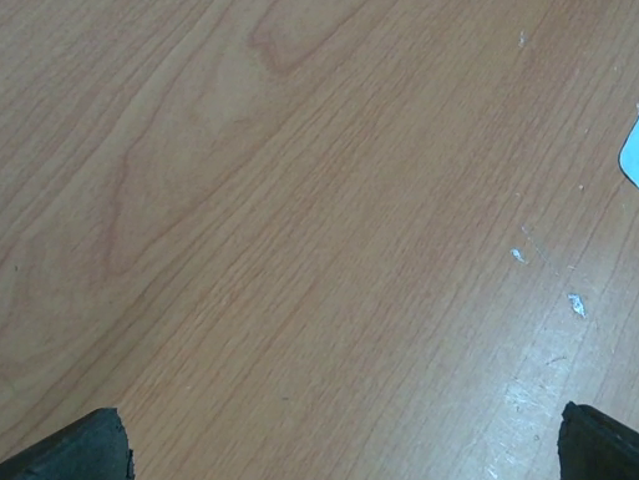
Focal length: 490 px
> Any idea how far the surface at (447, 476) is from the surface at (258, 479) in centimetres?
7.6
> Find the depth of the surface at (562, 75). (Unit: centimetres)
25.4
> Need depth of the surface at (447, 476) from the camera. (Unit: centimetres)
18.9
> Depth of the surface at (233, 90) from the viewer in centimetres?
20.3
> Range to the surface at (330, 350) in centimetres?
18.9
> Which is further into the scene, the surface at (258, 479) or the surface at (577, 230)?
surface at (577, 230)
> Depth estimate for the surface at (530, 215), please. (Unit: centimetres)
22.8
